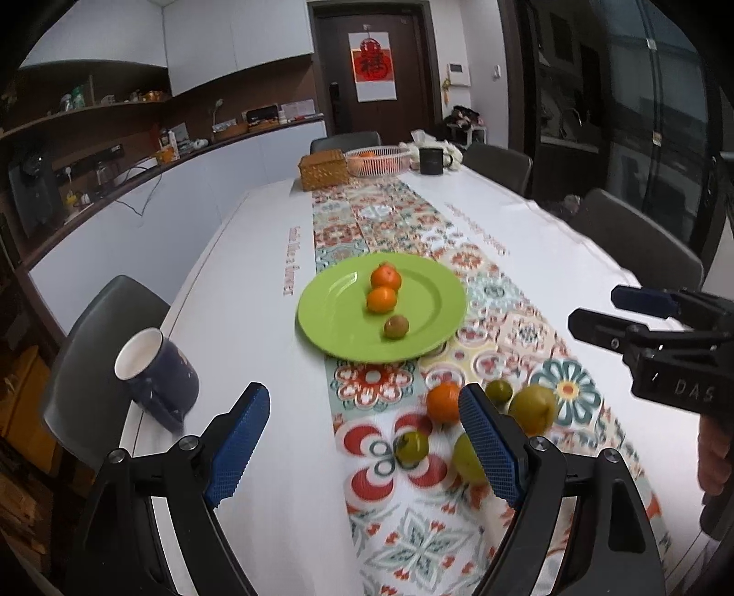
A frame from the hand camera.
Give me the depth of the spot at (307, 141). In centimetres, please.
163.0 cm.

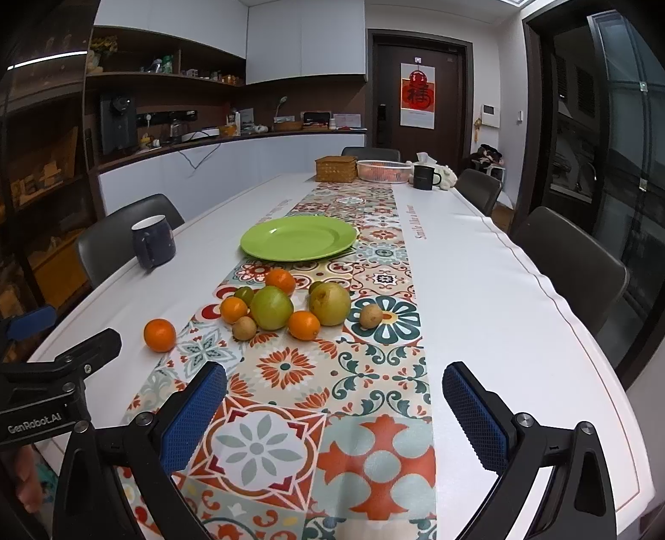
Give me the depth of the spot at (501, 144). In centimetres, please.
182.0 cm.

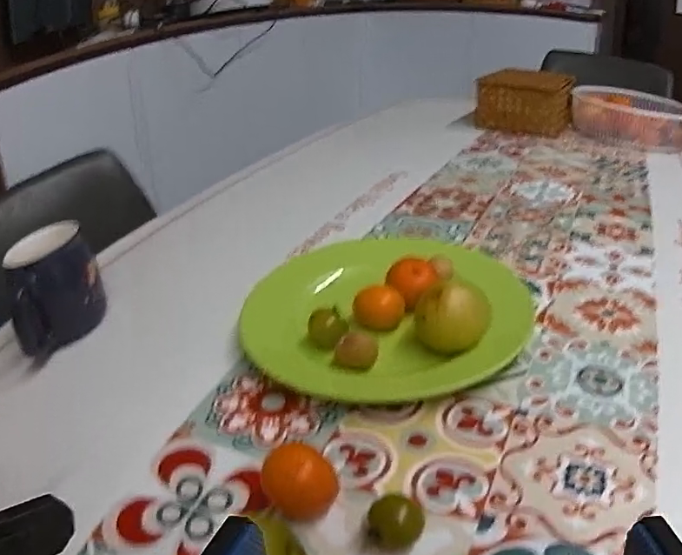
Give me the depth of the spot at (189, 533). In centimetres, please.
25.4 cm.

